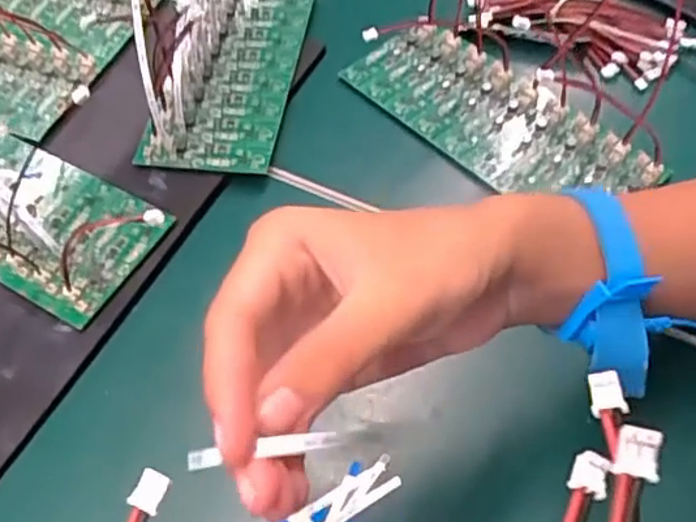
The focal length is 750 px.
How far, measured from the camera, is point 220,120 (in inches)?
18.28

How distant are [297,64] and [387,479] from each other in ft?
0.93

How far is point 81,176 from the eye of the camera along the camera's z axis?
0.44m

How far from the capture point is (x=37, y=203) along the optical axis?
434 millimetres

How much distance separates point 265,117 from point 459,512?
26.0 centimetres

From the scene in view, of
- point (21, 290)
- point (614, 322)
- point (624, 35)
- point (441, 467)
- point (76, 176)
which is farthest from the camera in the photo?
point (624, 35)

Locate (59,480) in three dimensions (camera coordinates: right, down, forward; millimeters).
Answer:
(-138, 105, 345)

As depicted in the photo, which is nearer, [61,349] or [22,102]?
[61,349]

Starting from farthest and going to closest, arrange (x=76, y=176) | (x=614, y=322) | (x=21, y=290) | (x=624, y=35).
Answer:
(x=624, y=35)
(x=76, y=176)
(x=21, y=290)
(x=614, y=322)

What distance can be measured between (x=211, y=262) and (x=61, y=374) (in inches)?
3.98

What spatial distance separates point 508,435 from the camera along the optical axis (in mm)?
369

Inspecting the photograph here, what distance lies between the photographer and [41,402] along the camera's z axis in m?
0.36

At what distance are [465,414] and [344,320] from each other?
0.598ft

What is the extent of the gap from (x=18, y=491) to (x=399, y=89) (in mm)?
325

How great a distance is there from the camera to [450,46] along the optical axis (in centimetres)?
50.3

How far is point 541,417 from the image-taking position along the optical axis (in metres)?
0.37

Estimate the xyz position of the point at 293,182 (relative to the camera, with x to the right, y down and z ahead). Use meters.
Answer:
(-0.033, -0.047, 0.455)

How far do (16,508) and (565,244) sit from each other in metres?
0.27

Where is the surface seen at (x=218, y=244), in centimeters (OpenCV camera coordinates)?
(-7.4, -1.0, 42.3)

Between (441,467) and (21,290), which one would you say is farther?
(21,290)

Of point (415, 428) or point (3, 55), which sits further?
point (3, 55)

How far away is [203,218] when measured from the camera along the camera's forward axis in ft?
1.42

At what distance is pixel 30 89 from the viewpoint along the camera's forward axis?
1.604 ft
